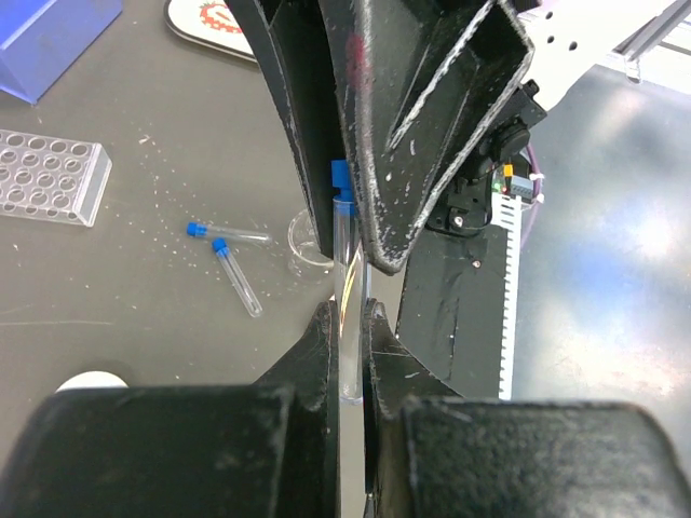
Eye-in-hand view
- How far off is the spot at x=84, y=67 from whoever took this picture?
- 18.7 in.
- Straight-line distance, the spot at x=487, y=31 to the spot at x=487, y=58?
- 0.4 in.
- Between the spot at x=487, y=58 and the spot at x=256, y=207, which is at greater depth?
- The spot at x=256, y=207.
